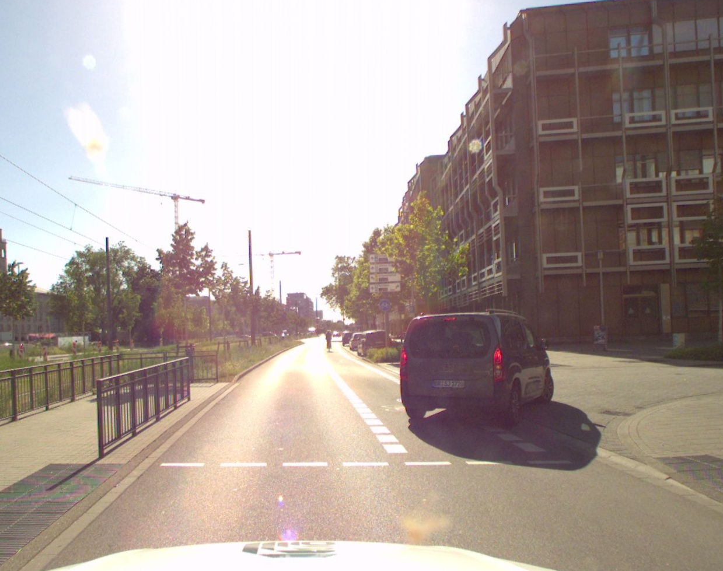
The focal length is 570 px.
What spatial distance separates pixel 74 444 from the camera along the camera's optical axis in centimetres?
702

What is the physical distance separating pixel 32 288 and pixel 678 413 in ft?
96.8

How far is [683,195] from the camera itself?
36936 mm

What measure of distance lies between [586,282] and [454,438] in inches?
1221

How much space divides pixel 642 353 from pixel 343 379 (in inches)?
605

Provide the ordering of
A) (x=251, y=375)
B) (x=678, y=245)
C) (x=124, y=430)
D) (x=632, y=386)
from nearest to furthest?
1. (x=124, y=430)
2. (x=632, y=386)
3. (x=251, y=375)
4. (x=678, y=245)

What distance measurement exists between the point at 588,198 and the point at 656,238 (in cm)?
484

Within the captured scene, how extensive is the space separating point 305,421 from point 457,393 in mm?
2475

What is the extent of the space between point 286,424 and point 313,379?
8.32m

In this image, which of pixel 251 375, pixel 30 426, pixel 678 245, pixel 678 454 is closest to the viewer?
pixel 678 454

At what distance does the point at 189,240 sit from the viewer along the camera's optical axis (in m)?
19.6

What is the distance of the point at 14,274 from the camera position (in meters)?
27.9

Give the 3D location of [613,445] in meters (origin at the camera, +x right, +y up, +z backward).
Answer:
(3.05, -2.00, -7.46)

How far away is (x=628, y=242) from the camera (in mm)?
36554

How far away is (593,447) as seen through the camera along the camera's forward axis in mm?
7455

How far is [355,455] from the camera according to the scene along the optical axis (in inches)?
273

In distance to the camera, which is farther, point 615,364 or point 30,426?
point 615,364

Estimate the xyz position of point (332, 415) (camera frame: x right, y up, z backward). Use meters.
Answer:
(-0.58, -2.28, -9.90)

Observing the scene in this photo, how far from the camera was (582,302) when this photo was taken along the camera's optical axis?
37.4m

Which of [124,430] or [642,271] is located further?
[642,271]

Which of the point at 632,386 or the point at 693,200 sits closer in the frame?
the point at 632,386

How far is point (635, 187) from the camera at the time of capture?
3810 centimetres

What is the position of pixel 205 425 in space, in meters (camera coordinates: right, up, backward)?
(-2.56, -2.23, -8.71)
